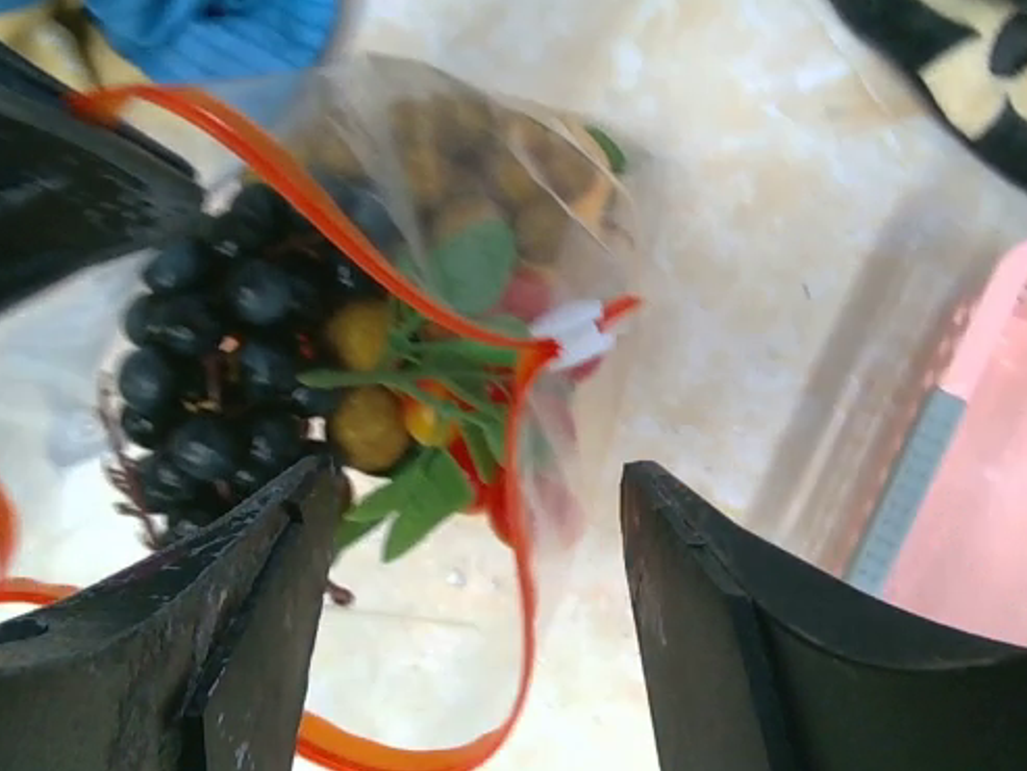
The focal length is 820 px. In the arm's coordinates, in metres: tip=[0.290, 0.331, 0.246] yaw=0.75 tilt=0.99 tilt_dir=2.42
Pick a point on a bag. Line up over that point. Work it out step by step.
Bag: at (330, 340)
Spot straight below the gripper: (559, 455)
Gap right in the picture ≈ -0.057 m
Gap up in the picture ≈ 0.034 m
Picture right, in the arm's axes = (cos(yaw), sin(yaw)) = (cos(0.75), sin(0.75)) = (0.732, 0.682)
Picture up, in the arm's axes = (-sin(yaw), cos(yaw)) = (-0.682, 0.732)
Move = gap right × picture right + gap up × picture up = -0.057 × (0.732, 0.682) + 0.034 × (-0.682, 0.732) = (-0.065, -0.014) m
Goal = tip + move = (0.290, 0.331) + (-0.065, -0.014) = (0.225, 0.317) m
Distance to move = √((-0.065)² + (-0.014)²) = 0.066 m
Already lined up (within 0.02 m)? 0.066 ≥ 0.02, so no
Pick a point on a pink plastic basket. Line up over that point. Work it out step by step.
Pink plastic basket: at (1015, 528)
Spot straight below the gripper: (559, 455)
Gap right in the picture ≈ 0.194 m
Gap up in the picture ≈ -0.029 m
Picture right, in the arm's axes = (cos(yaw), sin(yaw)) = (cos(0.75), sin(0.75)) = (0.732, 0.682)
Picture up, in the arm's axes = (-sin(yaw), cos(yaw)) = (-0.682, 0.732)
Move = gap right × picture right + gap up × picture up = 0.194 × (0.732, 0.682) + (-0.029) × (-0.682, 0.732) = (0.162, 0.111) m
Goal = tip + move = (0.290, 0.331) + (0.162, 0.111) = (0.452, 0.442) m
Distance to move = √(0.162² + 0.111²) = 0.196 m
Already lined up (within 0.02 m)? 0.196 ≥ 0.02, so no
